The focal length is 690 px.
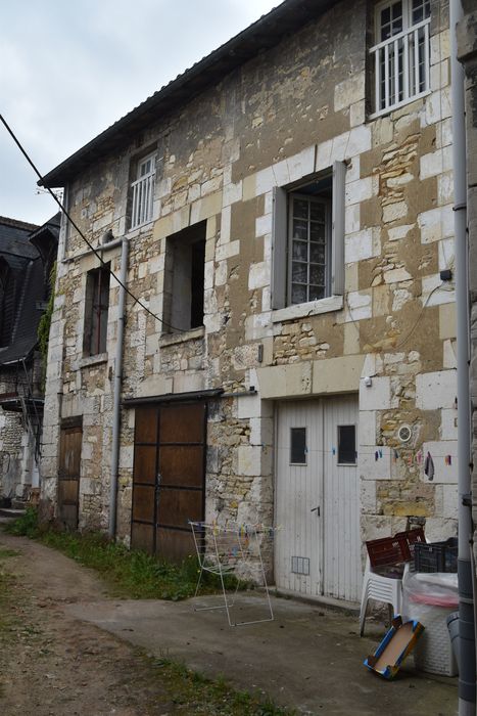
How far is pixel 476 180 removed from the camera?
2891 millimetres

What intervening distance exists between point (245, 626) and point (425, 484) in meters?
1.85

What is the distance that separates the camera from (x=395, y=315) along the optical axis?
5.96 metres

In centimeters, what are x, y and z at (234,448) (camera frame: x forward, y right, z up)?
(750, -4, -98)

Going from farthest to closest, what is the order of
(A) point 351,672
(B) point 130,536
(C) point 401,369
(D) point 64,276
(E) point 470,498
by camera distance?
(D) point 64,276 → (B) point 130,536 → (C) point 401,369 → (A) point 351,672 → (E) point 470,498

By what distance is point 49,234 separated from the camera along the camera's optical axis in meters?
14.5

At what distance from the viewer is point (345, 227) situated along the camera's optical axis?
21.4 ft

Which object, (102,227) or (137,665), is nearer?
(137,665)

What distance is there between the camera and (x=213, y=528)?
6203mm

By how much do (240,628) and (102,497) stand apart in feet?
15.2

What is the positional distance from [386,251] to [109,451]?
5224 mm

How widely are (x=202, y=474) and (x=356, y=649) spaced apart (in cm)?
328

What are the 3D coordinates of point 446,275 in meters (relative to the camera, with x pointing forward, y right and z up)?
(5.57, 1.67, 0.66)

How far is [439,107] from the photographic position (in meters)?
5.84

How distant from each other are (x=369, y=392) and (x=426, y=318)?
836mm

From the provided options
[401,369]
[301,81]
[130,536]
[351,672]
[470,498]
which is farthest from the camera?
[130,536]

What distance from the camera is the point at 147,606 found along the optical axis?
253 inches

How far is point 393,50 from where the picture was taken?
650 cm

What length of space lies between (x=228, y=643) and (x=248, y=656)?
34 cm

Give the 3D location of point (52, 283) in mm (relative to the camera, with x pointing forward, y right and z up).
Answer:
(12703, -3403, 1356)

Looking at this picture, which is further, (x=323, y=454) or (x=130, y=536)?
(x=130, y=536)

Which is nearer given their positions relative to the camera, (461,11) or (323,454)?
(461,11)

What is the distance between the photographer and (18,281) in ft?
52.1
